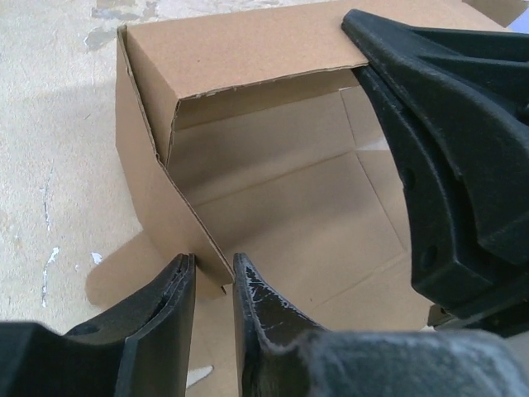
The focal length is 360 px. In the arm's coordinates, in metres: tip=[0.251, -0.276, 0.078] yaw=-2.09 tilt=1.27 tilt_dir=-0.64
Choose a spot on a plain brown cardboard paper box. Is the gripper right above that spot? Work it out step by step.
Plain brown cardboard paper box: pixel (259, 181)
Going straight down, the gripper lands at: (213, 261)
Offset right in the image ≈ 0.052 m
Offset up in the image ≈ 0.076 m
Image right, in the arm's axes = (cos(yaw), sin(yaw)) = (cos(-2.09), sin(-2.09)) = (-0.496, -0.868)
Image up, in the arm's axes = (-sin(yaw), cos(yaw)) = (0.868, -0.496)
Move = offset right × image right + offset up × image up = 0.052 × (-0.496, -0.868) + 0.076 × (0.868, -0.496) = (0.040, -0.083) m
Target = tip + move = (0.251, -0.276) + (0.040, -0.083) = (0.291, -0.359) m
Distance to move = √(0.040² + (-0.083)²) = 0.092 m
Lined up (within 0.02 m)? 0.092 ≥ 0.02, so no
